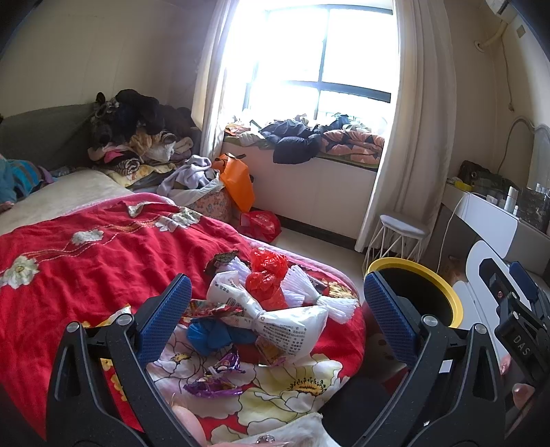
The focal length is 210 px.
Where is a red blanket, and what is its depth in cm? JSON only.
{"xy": [138, 258], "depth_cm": 36.9}
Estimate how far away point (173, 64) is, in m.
1.916
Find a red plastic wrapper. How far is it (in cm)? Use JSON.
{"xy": [262, 225], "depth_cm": 158.5}
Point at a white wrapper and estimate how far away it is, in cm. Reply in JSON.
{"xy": [295, 329], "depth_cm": 22.0}
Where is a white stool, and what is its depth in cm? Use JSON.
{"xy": [396, 222], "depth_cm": 106.6}
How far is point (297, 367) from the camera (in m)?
0.218
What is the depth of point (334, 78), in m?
1.873
